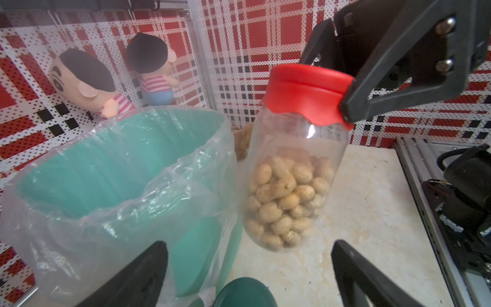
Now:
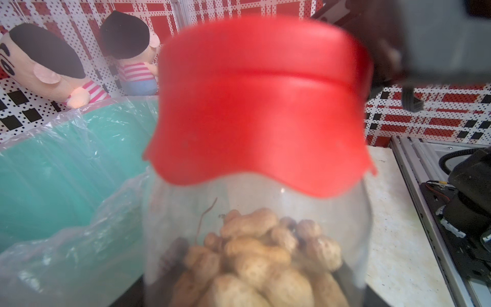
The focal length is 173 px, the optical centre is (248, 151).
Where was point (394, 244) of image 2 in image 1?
[393, 238]
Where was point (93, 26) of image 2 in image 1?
[120, 46]
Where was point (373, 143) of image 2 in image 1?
[377, 145]
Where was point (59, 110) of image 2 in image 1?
[92, 118]
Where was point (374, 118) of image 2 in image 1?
[378, 120]
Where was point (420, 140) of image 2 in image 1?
[425, 140]
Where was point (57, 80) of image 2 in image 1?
[95, 94]
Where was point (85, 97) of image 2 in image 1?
[115, 107]
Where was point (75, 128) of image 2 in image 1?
[112, 133]
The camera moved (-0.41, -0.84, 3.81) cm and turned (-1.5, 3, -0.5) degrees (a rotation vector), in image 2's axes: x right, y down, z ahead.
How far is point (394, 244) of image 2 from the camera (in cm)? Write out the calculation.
Match in image 1: (393, 238)
Lens distortion: small, but non-square pixels can throw off triangulation
Depth ≈ 32.1 cm
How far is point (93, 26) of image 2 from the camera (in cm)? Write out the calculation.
Match in image 1: (120, 46)
Lens distortion: small, but non-square pixels can throw off triangulation
Depth ≈ 40.3 cm
